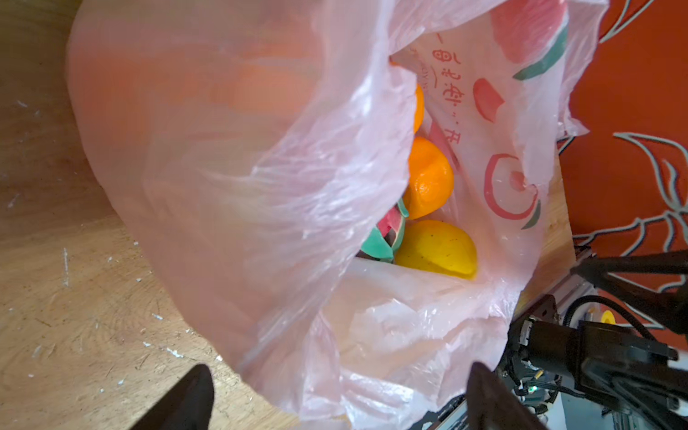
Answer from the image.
1. Distance, point 591,268 to point 489,183? [centimetres]
9.8 cm.
2. Can you tell me which is farther away, point 498,120 or point 665,13?
Point 665,13.
3. How far would I have to move to get from point 35,284 to point 498,120 in a straight line? [centimetres]
32.7 cm.
4. Compute the depth of point 591,268 in camera coordinates. [centimetres]
22.3 cm.
